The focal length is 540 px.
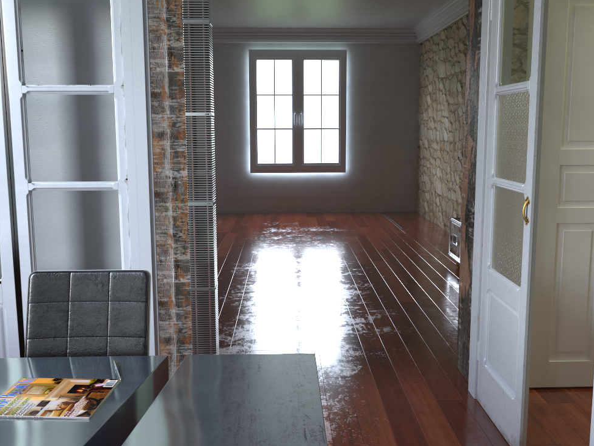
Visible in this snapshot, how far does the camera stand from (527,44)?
222 centimetres

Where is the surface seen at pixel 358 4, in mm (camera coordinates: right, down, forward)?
(796, -2817, 6829)

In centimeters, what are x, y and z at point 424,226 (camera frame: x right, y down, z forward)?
(184, 5, 779)

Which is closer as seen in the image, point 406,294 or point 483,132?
point 483,132

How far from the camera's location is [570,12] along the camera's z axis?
2.66 metres

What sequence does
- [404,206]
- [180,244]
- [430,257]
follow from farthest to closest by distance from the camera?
1. [404,206]
2. [430,257]
3. [180,244]

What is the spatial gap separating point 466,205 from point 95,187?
6.40ft

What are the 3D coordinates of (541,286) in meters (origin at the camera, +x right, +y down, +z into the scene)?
(1.30, 0.34, 2.90)

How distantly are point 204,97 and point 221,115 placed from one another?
21.8ft

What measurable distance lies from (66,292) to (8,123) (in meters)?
0.94

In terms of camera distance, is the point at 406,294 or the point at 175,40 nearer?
the point at 175,40

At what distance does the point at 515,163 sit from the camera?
7.77 feet

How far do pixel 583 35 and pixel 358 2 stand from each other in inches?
176

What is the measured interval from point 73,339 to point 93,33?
1.56m

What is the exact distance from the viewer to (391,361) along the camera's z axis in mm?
3361

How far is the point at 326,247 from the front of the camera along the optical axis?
648 cm

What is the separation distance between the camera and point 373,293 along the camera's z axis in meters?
4.71

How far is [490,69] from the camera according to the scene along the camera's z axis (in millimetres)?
2584

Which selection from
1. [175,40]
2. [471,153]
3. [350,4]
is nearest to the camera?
[175,40]

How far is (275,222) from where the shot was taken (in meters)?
8.18

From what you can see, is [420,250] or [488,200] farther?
[420,250]

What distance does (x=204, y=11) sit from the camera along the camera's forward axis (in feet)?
7.51

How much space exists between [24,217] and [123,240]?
453 millimetres
